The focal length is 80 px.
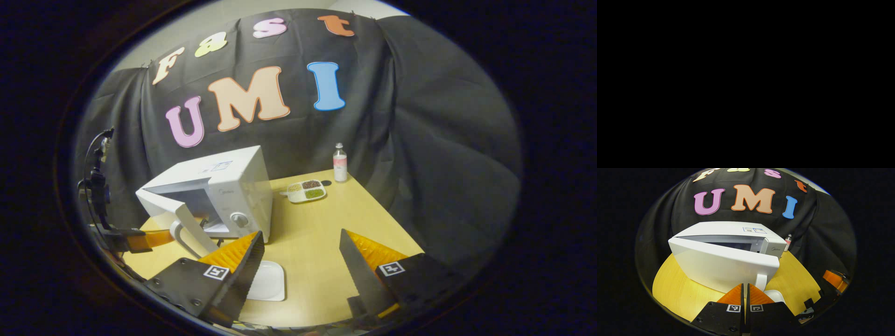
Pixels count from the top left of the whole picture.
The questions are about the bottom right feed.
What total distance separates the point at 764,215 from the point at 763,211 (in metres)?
0.042

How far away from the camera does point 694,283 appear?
26.8 centimetres

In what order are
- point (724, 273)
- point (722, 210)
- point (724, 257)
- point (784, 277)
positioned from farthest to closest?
point (722, 210) → point (784, 277) → point (724, 273) → point (724, 257)

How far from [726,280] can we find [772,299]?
0.239 metres

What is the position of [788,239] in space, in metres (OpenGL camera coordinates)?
(0.349, 0.127, -0.521)

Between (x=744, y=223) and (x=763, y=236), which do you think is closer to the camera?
(x=763, y=236)

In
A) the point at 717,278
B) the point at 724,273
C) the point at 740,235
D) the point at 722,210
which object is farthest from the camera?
the point at 722,210

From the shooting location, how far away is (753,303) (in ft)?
0.255

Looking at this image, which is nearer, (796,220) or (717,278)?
(717,278)

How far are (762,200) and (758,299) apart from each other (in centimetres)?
66.4

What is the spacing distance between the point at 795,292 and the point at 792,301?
0.198 feet

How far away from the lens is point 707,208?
0.455 meters

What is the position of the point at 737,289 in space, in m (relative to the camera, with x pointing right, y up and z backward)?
(-0.015, -0.070, -0.115)

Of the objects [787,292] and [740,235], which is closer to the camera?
[740,235]

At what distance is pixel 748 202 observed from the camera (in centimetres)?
45.2

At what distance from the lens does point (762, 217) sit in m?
0.542

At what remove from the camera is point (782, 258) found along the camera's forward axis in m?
0.516

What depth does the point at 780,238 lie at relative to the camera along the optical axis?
22.0 centimetres

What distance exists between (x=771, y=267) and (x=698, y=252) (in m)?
0.143

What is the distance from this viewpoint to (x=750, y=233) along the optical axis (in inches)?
8.57

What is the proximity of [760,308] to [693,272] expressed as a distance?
23.7 centimetres

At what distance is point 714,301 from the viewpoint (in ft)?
0.714

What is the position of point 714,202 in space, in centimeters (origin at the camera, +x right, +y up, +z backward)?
(-24.9, 45.9, -42.9)
